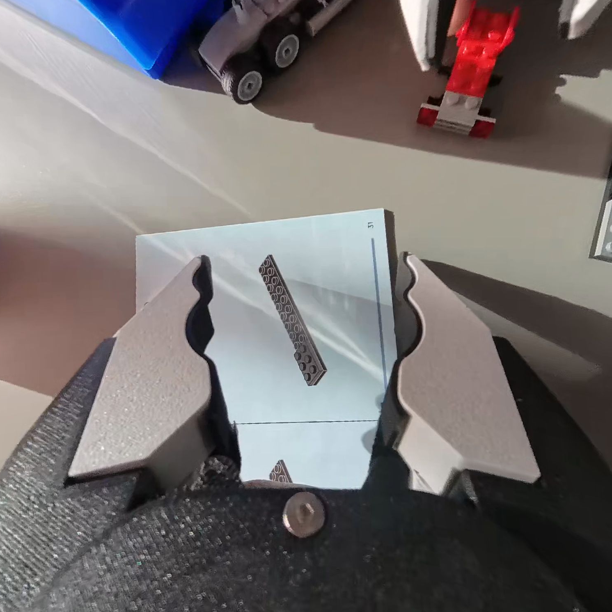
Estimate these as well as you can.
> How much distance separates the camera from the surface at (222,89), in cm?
I'd say 16.8 centimetres.
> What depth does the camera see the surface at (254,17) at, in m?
I'd say 0.145 metres.
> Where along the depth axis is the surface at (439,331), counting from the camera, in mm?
91 millimetres.
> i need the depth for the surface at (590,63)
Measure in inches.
Close to 5.7 inches.
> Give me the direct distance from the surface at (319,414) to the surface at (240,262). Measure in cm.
Estimated: 8.1 centimetres.
